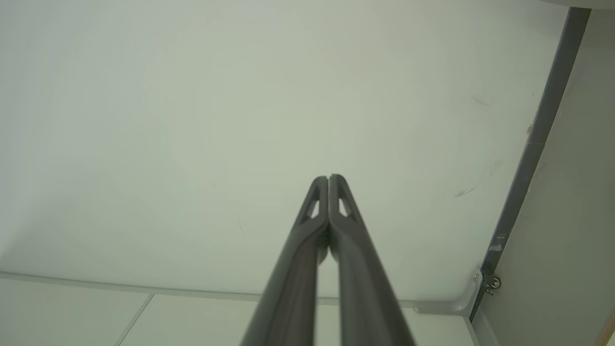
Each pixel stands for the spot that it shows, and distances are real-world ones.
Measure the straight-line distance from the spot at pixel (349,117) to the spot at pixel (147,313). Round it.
98 cm.
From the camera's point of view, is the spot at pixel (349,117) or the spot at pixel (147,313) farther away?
The spot at pixel (147,313).
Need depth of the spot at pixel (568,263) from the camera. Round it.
59 cm.
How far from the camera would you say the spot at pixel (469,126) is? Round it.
69 cm.
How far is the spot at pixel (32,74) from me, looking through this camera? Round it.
71 cm.
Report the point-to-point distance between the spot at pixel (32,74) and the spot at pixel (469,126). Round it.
114 cm.
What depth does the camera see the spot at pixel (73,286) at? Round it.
105 cm.
